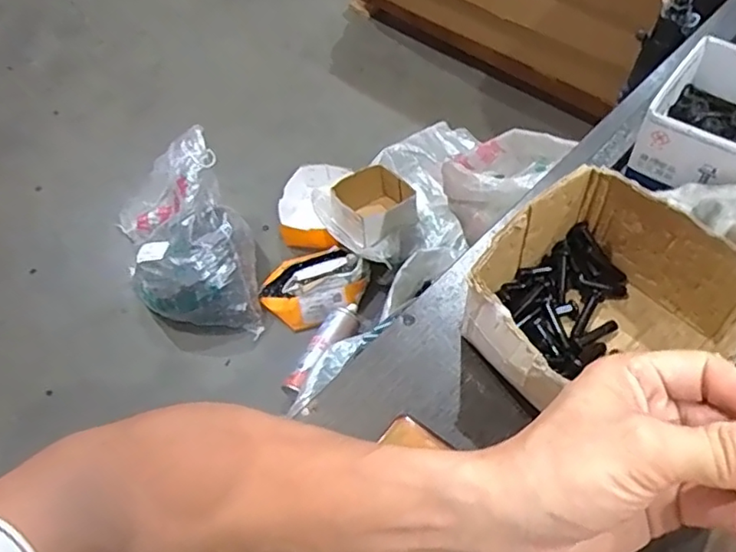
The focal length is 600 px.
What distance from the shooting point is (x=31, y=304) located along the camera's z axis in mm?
1263

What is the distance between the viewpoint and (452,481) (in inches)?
9.97

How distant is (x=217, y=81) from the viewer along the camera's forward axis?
4.858 feet

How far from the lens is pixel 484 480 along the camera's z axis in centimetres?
24.5

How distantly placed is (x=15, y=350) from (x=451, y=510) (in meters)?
1.244

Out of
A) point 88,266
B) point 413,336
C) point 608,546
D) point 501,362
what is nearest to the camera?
point 608,546

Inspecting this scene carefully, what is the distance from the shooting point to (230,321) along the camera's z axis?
116.0 centimetres

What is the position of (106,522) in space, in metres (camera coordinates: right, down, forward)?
(-0.124, 0.117, 0.295)

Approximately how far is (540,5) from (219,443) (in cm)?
130.9

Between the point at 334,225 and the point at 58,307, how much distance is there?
585 millimetres

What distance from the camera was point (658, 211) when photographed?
0.373 meters

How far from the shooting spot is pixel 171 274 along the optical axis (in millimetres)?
1109

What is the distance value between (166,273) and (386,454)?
3.006ft

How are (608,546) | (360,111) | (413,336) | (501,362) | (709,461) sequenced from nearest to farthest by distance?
(709,461)
(608,546)
(501,362)
(413,336)
(360,111)

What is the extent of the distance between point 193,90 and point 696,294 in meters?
1.331

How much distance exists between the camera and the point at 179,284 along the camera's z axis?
43.54 inches

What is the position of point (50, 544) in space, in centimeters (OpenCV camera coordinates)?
(-14.7, 12.5, 29.1)

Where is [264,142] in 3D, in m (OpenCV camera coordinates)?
(-0.232, -0.302, 1.378)

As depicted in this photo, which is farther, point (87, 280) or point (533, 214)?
point (87, 280)

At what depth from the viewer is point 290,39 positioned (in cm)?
166.1

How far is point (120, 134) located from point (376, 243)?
2.349 feet

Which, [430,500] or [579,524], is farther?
[430,500]
